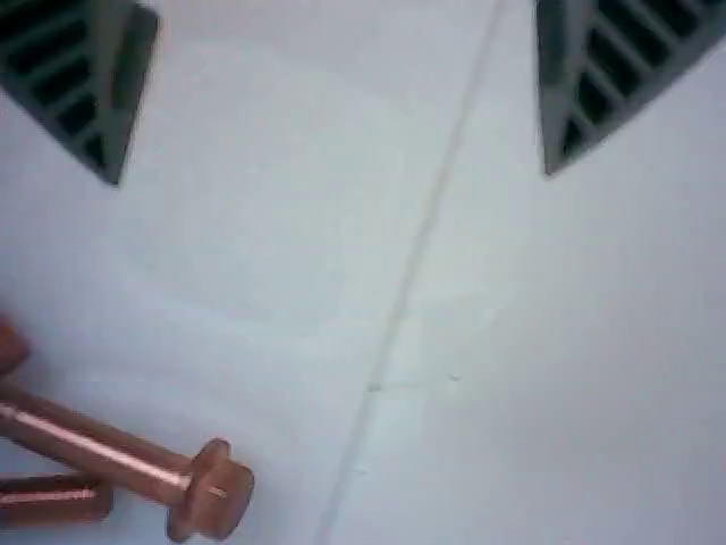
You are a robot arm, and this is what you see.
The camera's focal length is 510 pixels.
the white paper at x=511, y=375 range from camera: 22.4cm
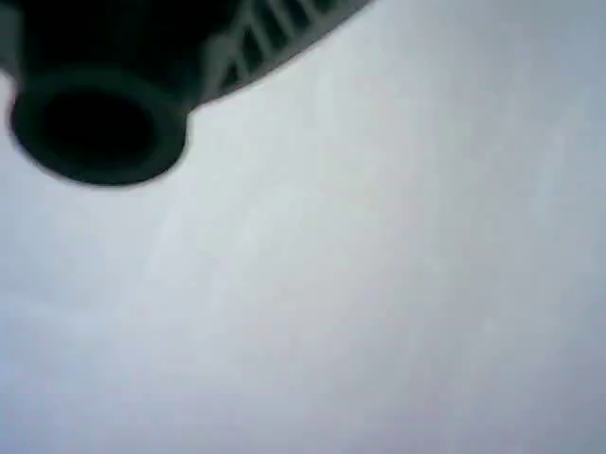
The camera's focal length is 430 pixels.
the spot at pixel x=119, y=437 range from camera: 27.5cm
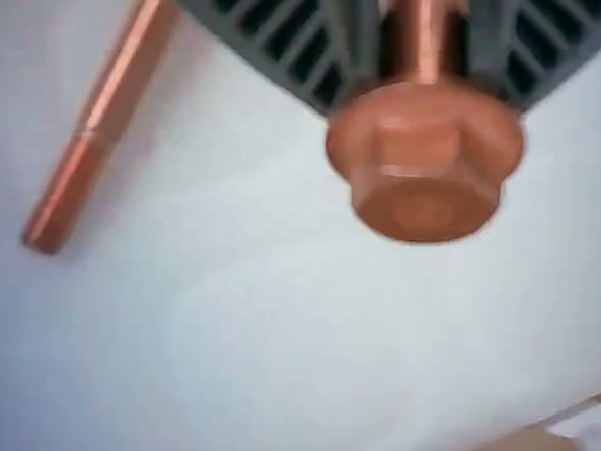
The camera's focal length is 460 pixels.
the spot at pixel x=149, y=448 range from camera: 25.0cm
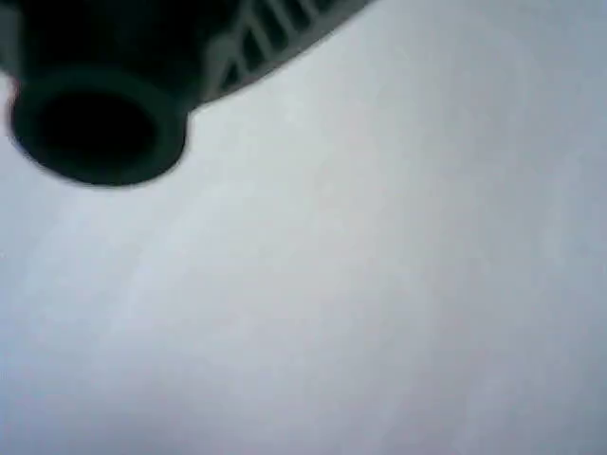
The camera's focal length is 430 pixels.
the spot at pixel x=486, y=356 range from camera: 24.0cm
